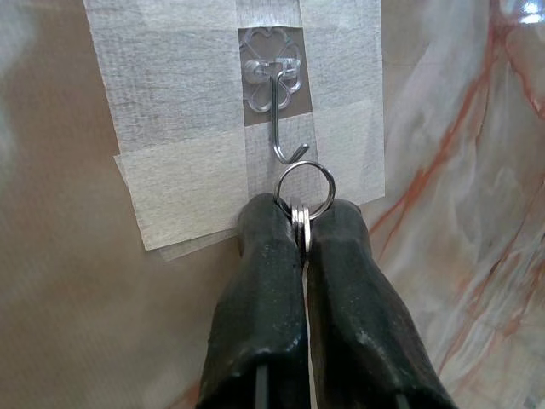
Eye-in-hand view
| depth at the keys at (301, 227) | 10.2 cm |
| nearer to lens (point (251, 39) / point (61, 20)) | Point (61, 20) |
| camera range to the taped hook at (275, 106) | 10.7 cm |
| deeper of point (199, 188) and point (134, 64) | Point (199, 188) |
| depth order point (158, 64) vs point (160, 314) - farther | Point (160, 314) |
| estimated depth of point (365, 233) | 9.8 cm |
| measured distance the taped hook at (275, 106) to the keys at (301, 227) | 3.8 cm |
